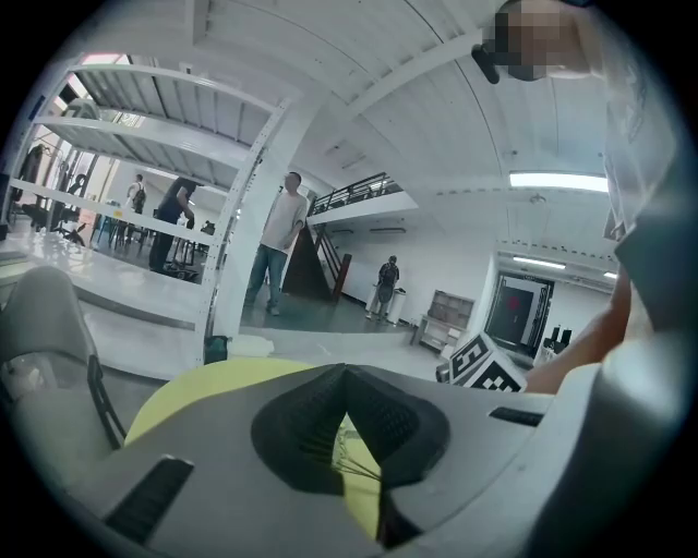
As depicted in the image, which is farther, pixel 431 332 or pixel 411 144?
pixel 431 332

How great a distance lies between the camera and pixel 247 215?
1.104m

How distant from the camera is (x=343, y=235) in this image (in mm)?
6137

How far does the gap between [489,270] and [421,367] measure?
2397 mm

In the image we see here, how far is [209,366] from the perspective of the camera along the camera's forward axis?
0.331m

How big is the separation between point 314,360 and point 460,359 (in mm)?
1956

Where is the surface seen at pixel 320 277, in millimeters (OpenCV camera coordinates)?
(-805, -32, 4519)

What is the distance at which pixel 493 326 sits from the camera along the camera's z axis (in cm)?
439.2

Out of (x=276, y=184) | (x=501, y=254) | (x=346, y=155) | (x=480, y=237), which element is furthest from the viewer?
(x=346, y=155)

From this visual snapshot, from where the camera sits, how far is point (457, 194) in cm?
230.4

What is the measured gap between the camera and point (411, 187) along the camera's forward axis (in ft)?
7.655

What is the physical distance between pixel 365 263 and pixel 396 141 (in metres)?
3.585

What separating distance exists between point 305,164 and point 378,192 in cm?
350.7

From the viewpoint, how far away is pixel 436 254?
3.559 m

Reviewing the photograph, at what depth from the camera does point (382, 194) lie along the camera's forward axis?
3.946 m

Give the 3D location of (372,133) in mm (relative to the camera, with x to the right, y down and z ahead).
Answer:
(288, -1795, 1634)

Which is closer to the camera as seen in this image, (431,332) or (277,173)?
(277,173)

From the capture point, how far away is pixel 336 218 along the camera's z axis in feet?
15.798

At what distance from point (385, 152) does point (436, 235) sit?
2510 millimetres

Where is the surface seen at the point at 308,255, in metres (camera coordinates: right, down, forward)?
(-1.233, -0.692, 4.841)

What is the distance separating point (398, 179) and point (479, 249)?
2279 millimetres

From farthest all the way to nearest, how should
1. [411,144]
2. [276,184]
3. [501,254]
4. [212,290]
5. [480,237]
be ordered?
1. [501,254]
2. [480,237]
3. [411,144]
4. [276,184]
5. [212,290]

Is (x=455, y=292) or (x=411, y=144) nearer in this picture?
(x=411, y=144)
